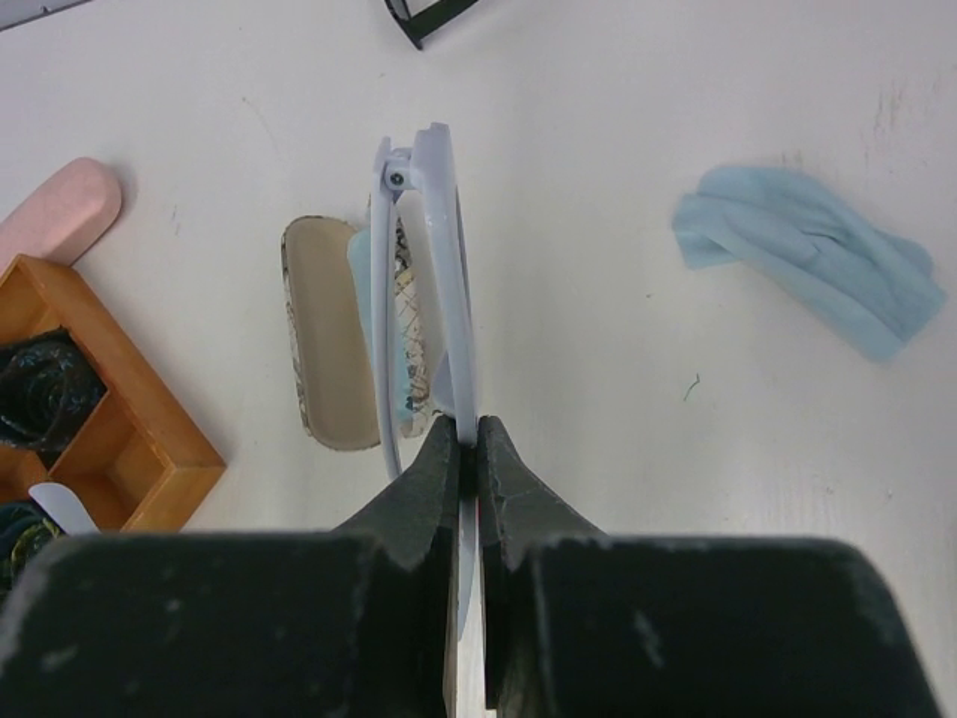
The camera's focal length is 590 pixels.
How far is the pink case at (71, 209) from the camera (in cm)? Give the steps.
True size ~ 10.3 cm
Edges: (26, 253), (111, 172)
Size in the image = sqrt((111 - 26)**2 + (253 - 172)**2) = 117 px
Depth = focal length * true size / size in the image = 590 * 10.3 / 117 = 51.9 cm
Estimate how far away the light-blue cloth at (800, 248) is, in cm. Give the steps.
True size ~ 13.1 cm
Edges: (695, 194), (932, 315)
Size in the image = sqrt((932 - 695)**2 + (315 - 194)**2) = 266 px
Depth = focal length * true size / size in the image = 590 * 13.1 / 266 = 29.1 cm
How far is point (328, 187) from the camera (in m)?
0.44
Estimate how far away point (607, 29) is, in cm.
37.6
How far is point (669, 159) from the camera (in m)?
0.35
